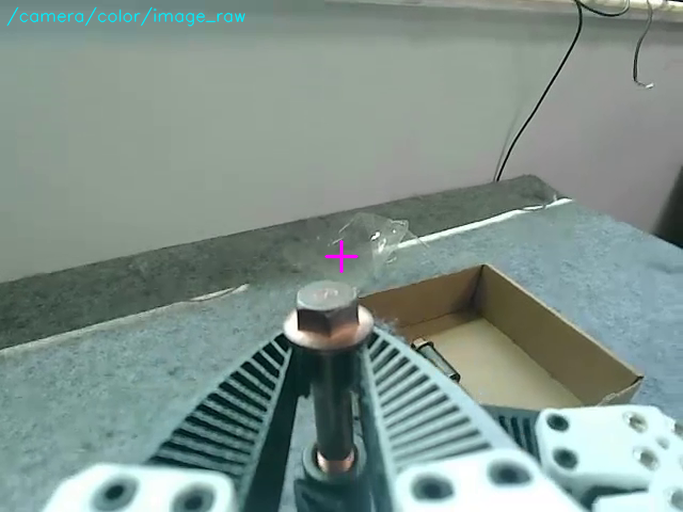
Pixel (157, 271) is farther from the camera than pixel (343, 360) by 36 cm.
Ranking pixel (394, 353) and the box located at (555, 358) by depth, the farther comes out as the box located at (555, 358).
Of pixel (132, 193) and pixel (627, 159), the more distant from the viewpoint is pixel (627, 159).
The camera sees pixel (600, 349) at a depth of 34 cm.
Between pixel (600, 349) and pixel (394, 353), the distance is 29 cm.
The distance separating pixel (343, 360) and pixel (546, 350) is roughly 32 cm.
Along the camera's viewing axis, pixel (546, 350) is 38 cm out.
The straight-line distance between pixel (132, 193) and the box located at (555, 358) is 40 cm.
